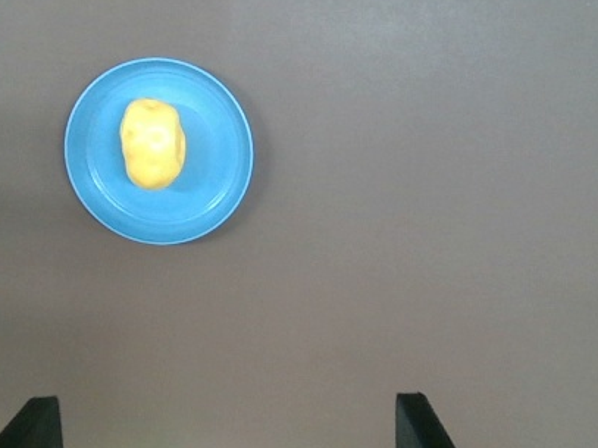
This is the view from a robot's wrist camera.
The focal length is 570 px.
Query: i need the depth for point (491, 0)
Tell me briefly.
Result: Depth: 0.583 m.
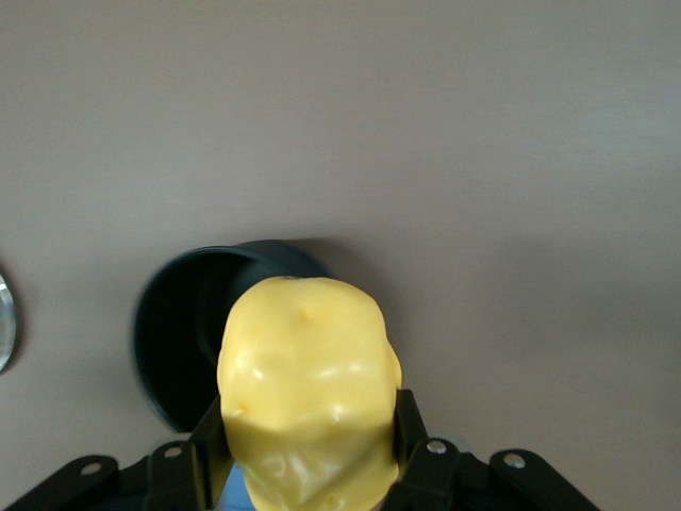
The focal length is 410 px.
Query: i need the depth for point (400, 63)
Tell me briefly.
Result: Depth: 0.324 m.
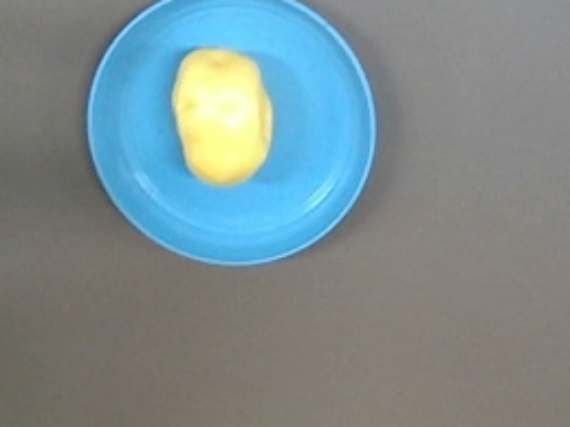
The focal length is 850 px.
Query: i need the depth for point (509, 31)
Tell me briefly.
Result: Depth: 0.577 m.
